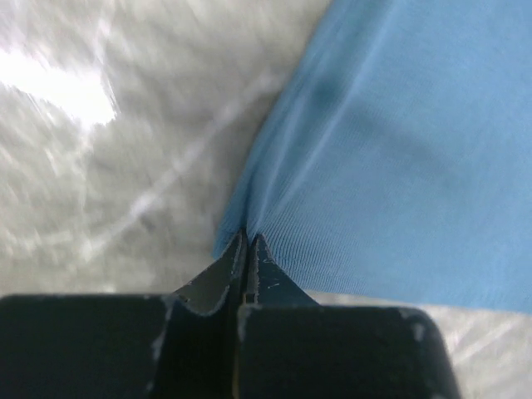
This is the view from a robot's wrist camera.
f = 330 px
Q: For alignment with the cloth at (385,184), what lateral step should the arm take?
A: 2.7 inches right
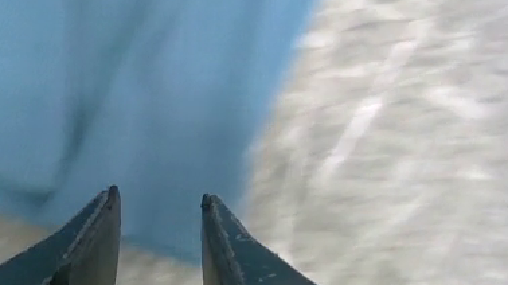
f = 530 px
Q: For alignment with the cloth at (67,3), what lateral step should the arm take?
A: 1.6 inches left
